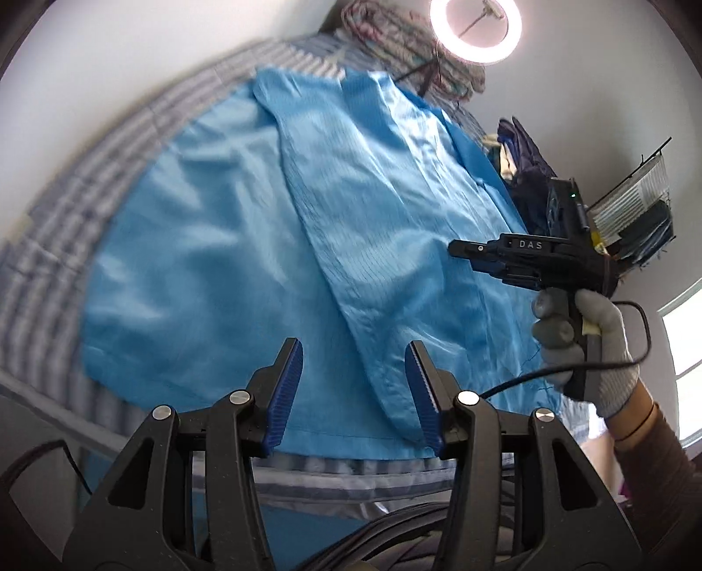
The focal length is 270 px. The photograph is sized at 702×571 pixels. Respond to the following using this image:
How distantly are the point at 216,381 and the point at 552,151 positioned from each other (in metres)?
2.392

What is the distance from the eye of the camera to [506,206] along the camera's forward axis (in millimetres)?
536

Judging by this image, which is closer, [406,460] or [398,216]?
[406,460]

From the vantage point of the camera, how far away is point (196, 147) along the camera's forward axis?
0.653 feet

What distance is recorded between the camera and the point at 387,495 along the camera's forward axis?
0.500 feet

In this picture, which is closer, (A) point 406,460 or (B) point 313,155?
(A) point 406,460

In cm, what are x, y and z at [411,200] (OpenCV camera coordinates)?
(7.8, -10.3, 33.8)

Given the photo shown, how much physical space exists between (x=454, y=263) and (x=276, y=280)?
207 mm

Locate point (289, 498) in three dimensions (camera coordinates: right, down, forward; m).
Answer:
(-0.038, 0.135, 0.124)

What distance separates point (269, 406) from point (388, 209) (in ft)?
0.874

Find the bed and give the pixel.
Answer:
(66, 211)

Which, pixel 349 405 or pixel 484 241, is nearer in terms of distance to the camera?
pixel 349 405

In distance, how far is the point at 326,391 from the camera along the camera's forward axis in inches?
6.84

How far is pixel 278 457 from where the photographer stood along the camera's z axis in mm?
135

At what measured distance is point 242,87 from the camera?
0.282 m

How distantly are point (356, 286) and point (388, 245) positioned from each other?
0.067 m

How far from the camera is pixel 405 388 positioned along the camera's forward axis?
20.6 cm

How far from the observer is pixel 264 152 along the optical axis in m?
0.243
